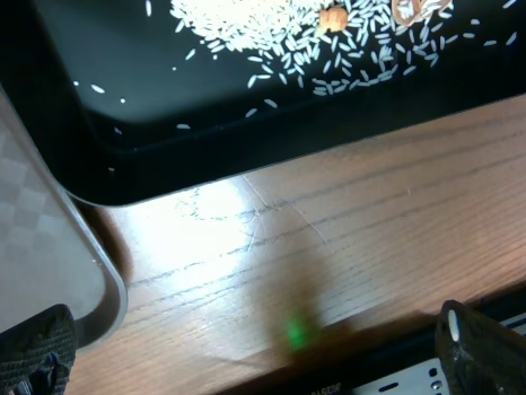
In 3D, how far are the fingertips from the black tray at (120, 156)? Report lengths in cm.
The gap is 12.6cm.
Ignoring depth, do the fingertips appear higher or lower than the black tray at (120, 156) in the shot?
In the shot, the fingertips appear lower than the black tray at (120, 156).
